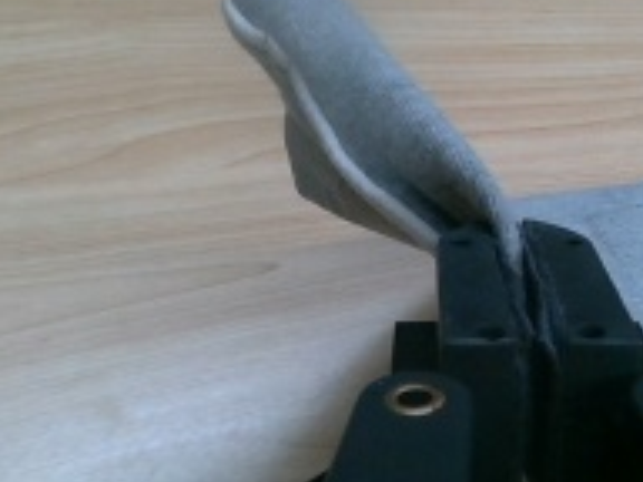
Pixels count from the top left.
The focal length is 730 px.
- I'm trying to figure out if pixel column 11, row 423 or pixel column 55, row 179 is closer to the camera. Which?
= pixel column 11, row 423
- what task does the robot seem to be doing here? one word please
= folding
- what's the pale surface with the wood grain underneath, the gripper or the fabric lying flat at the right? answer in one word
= both
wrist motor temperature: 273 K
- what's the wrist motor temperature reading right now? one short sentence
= the wrist motor temperature is 273 K.
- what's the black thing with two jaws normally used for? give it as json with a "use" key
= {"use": "gripping and holding objects"}
